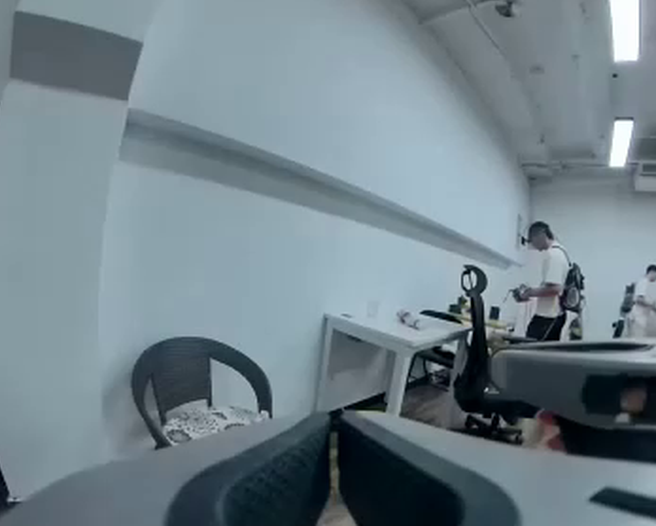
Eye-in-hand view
Between the surface at (x=297, y=339) and the wicker chair at (x=193, y=369), what's closest to the camera?
wicker chair at (x=193, y=369)
Where in the image can you see a white wall?
(x=271, y=256)
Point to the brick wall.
Brick wall not visible
